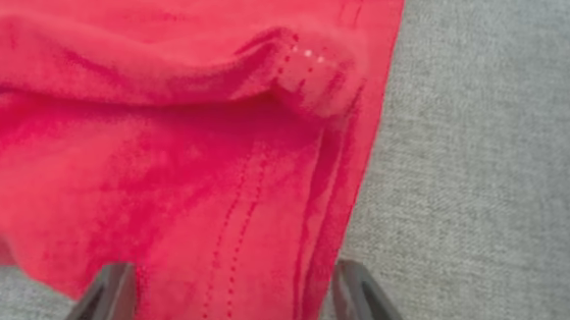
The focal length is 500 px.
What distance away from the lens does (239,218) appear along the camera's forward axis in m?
0.105

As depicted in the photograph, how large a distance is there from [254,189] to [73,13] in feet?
0.259

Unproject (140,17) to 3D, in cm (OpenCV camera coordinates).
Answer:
(-4.1, -4.0, 14.6)

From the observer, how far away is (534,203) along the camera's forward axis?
12.5 cm

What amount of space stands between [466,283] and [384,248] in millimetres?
19

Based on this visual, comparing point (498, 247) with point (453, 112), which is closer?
point (498, 247)

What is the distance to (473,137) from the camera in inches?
5.32

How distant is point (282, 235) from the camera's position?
0.338 feet

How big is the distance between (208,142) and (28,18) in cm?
5.0

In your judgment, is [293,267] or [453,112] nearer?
[293,267]

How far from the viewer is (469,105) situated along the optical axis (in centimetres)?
14.1

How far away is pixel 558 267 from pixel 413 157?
41 mm

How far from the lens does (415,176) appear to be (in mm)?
127

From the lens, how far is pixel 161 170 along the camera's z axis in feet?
0.362

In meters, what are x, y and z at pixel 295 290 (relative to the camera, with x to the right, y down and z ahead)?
(0.002, 0.026, 0.099)

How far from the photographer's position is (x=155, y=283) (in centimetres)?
10.1

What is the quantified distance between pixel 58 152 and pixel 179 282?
42mm

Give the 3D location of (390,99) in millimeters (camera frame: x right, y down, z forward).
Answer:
(28, -16, 141)

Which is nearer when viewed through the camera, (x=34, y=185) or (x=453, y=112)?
(x=34, y=185)

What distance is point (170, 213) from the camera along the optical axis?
107 millimetres
